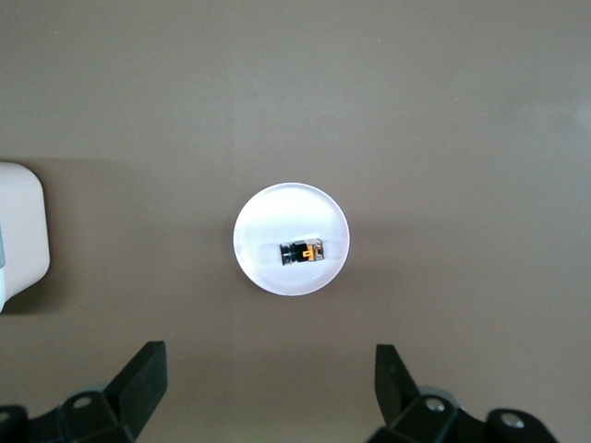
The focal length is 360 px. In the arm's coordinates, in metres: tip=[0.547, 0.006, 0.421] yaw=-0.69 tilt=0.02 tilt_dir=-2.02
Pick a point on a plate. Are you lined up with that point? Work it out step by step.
Plate: pixel (276, 214)
Spot straight below the gripper: (287, 223)
Gap right in the image ~ -0.018 m
Gap up in the image ~ 0.015 m
Image right, in the arm's axes = (cos(yaw), sin(yaw)) = (cos(-0.69), sin(-0.69)) = (0.771, -0.637)
Image up, in the arm's axes = (-sin(yaw), cos(yaw)) = (0.637, 0.771)
Move = gap right * image right + gap up * image up = -0.018 * (0.771, -0.637) + 0.015 * (0.637, 0.771) = (-0.004, 0.023) m
Goal = tip + move = (0.547, 0.006) + (-0.004, 0.023) = (0.543, 0.029) m
Distance to move = sqrt((-0.004)**2 + 0.023**2) = 0.023 m
Lined up (within 0.02 m)? 0.023 >= 0.02, so no
